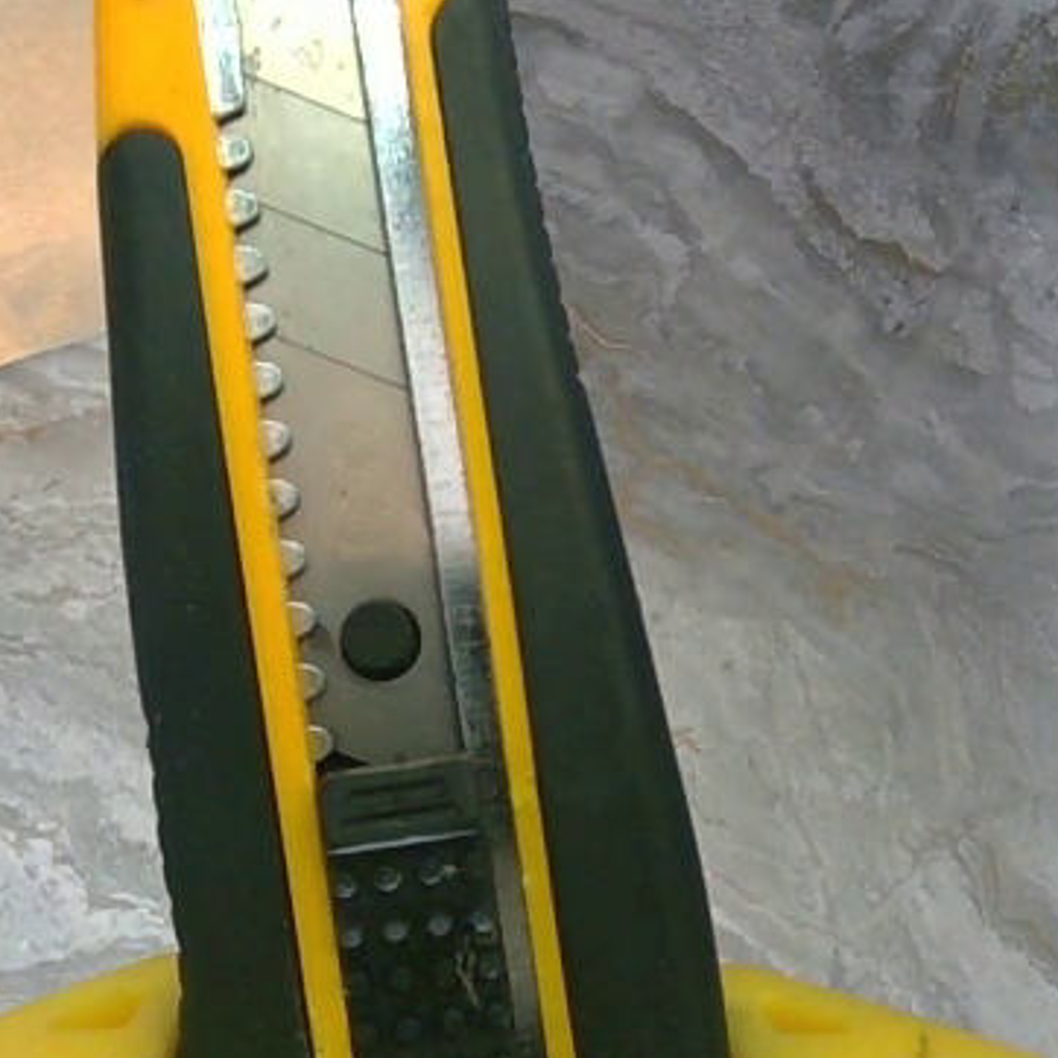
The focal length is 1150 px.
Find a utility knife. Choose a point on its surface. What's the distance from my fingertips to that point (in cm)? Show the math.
Where the fingertips would meet: pixel (461, 1018), depth ≈ 9.3 cm
Utility knife: pixel (390, 618), depth ≈ 7.7 cm
Forward = object depth - fingertip depth = 7.7 - 9.3 = -1.6 cm
Right of the fingertips ≈ -0.5 cm
Down from the fingertips ≈ -3.3 cm
Straight-line distance = √(forward² + right² + down²) = √((-1.6)² + (-0.5)² + (-3.3)²) = 3.7 cm
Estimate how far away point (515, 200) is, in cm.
7.7
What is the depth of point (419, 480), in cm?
7.8
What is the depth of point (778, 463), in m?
0.26
